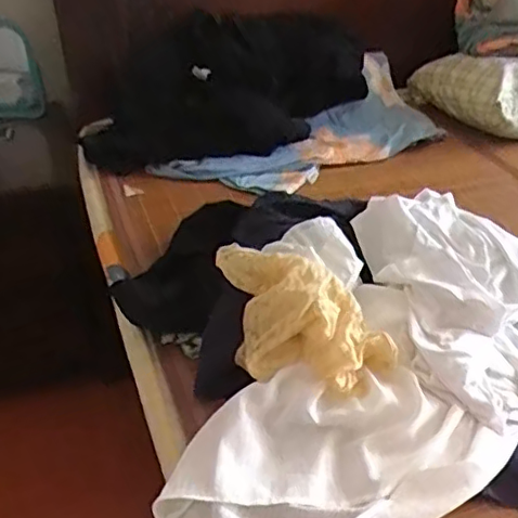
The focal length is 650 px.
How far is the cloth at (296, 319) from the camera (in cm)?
73.8
